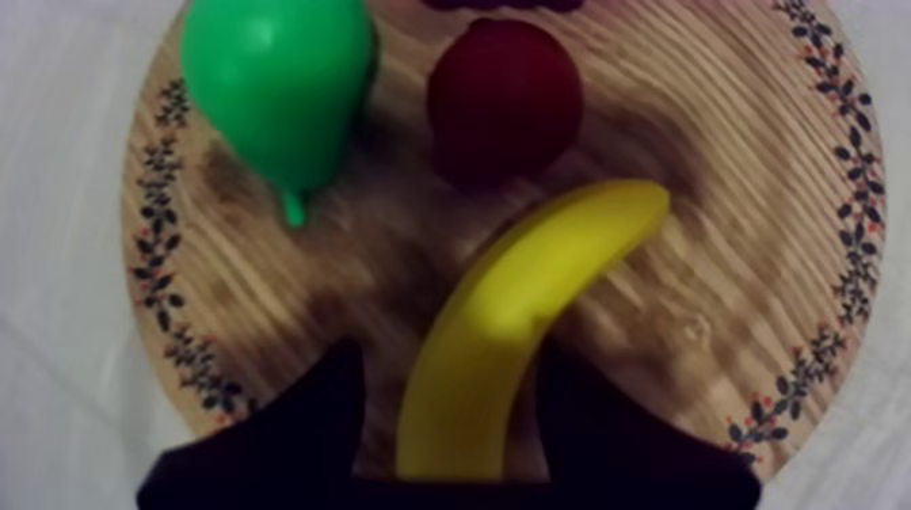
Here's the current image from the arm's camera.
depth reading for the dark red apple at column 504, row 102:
0.141 metres
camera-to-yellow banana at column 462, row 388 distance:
0.144 metres
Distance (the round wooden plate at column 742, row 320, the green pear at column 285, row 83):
0.170 metres
